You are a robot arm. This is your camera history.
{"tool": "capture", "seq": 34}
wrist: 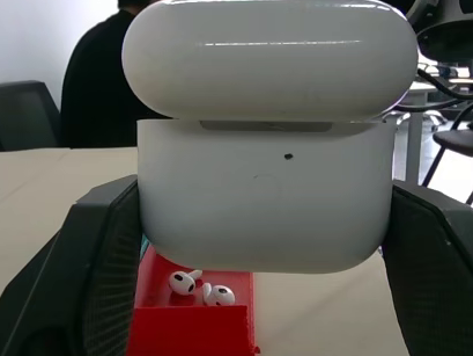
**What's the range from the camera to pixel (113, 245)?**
around 8 centimetres

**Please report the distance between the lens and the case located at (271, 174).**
around 9 centimetres

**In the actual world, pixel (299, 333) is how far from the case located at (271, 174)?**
around 24 centimetres

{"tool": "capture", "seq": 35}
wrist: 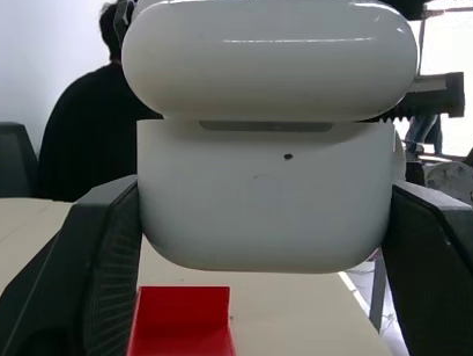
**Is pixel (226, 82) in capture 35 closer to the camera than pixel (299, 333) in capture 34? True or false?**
true

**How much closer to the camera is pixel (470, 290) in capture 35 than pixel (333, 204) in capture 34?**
2 centimetres

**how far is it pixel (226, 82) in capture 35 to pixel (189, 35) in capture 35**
around 1 centimetre

